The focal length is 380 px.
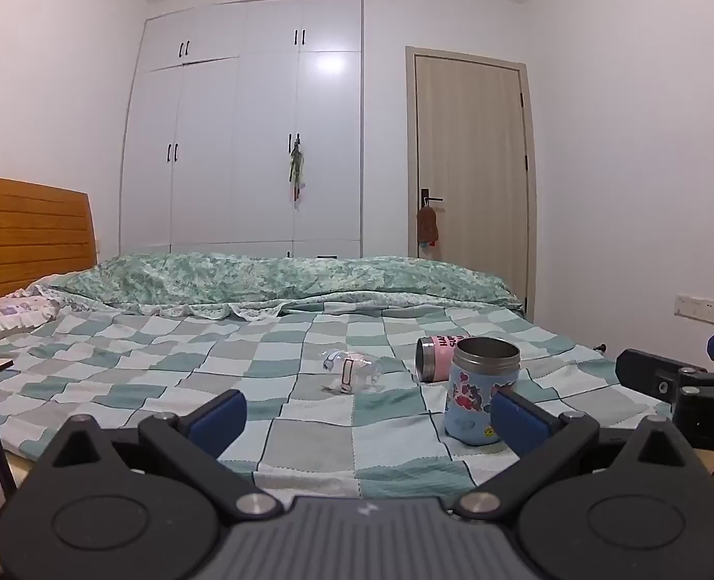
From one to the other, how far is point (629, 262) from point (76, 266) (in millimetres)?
2724

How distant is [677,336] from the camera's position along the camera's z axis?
44.29 inches

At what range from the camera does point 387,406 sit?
47.6 centimetres

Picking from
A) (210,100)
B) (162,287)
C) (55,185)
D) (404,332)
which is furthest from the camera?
(210,100)

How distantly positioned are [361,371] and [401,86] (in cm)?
215.1

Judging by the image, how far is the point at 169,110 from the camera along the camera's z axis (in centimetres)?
209.8

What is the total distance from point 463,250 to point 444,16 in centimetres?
164.9

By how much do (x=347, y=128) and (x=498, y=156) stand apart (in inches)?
38.21

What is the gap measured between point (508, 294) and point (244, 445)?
105.5 cm

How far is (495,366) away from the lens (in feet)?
1.175

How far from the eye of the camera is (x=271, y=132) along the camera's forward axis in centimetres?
215.5

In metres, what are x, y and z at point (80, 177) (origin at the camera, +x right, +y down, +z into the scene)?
(-1.575, -0.639, 1.693)

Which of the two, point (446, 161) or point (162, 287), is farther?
point (446, 161)

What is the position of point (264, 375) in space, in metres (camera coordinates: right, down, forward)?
(-0.155, 0.141, 0.615)

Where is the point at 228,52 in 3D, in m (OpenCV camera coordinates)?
(-0.860, -1.562, 2.066)

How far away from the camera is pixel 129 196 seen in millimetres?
2155

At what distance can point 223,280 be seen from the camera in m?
1.240

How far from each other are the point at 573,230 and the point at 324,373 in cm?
188.6

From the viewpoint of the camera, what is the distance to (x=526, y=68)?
2.150 metres

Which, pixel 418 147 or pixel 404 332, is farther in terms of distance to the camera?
pixel 418 147

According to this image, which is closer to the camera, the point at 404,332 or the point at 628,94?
the point at 404,332

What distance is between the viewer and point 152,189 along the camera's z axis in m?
2.159

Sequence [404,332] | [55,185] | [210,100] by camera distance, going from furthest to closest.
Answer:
[210,100] → [55,185] → [404,332]
